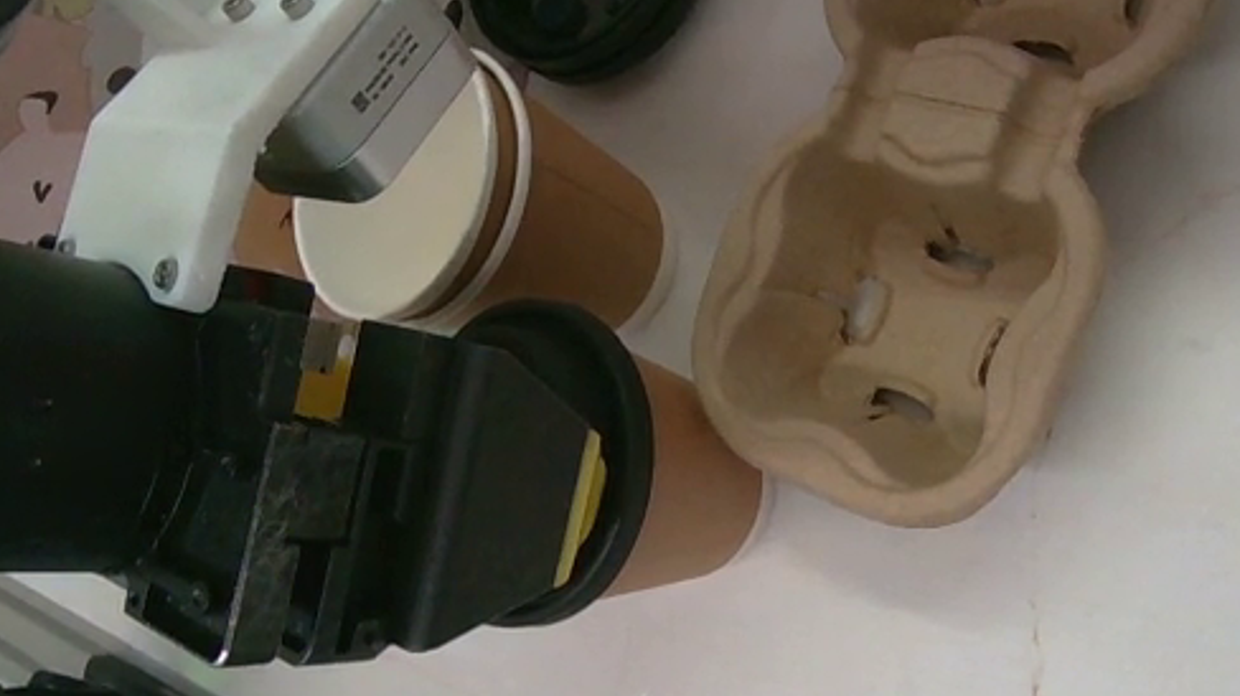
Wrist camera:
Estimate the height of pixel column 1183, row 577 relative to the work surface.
It's 0.0 cm up.
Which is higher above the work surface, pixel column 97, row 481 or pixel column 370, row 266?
Pixel column 97, row 481 is higher.
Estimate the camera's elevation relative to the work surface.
The camera is at 28.4 cm.
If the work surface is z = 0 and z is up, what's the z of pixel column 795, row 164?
Its height is 4.9 cm.
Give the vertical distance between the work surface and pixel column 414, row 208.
It's 10.4 cm up.
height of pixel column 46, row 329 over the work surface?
It's 21.8 cm up.
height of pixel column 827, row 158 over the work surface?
It's 4.4 cm up.
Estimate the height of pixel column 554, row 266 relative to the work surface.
Its height is 6.6 cm.
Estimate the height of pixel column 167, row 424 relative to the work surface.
Its height is 19.8 cm.
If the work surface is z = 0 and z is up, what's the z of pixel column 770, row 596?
It's 0.0 cm up.
